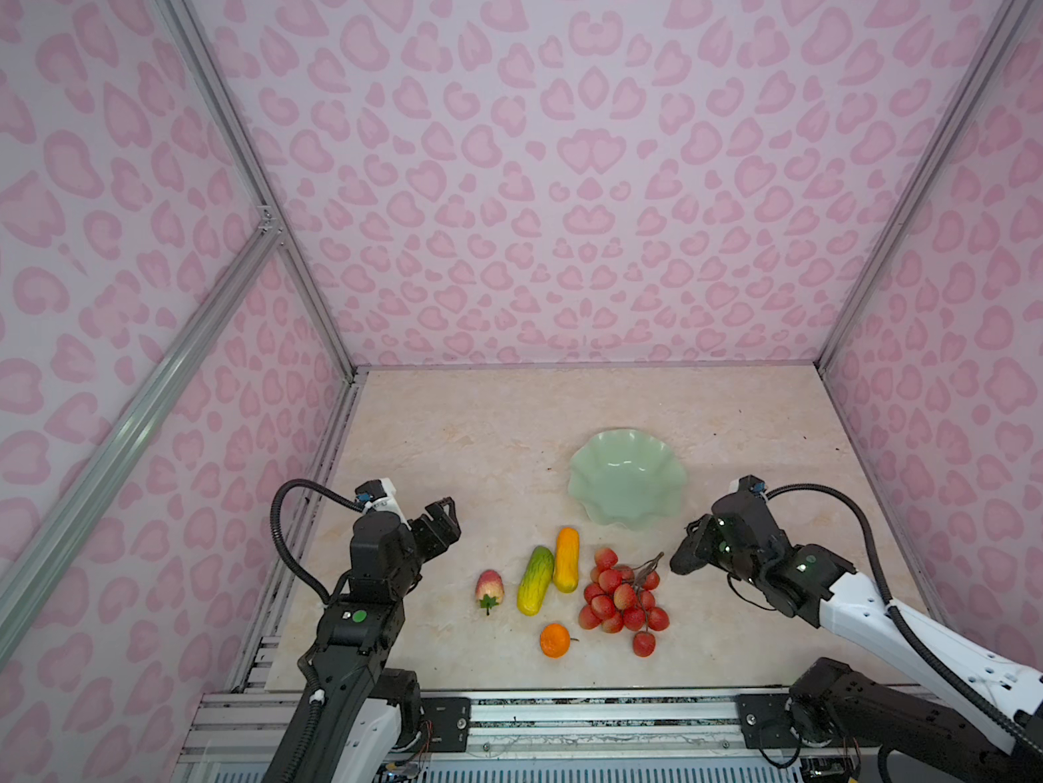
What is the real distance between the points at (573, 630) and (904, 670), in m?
0.480
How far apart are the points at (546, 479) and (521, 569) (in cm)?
20.0
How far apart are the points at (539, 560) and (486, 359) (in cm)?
57.1
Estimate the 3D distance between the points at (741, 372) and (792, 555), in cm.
69.4
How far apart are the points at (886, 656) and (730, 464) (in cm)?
55.2
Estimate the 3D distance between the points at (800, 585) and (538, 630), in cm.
44.7
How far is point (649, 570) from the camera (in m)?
0.827
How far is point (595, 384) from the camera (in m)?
1.204
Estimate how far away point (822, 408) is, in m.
1.156
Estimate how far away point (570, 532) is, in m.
0.918
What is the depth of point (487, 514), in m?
0.993
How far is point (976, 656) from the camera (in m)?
0.460
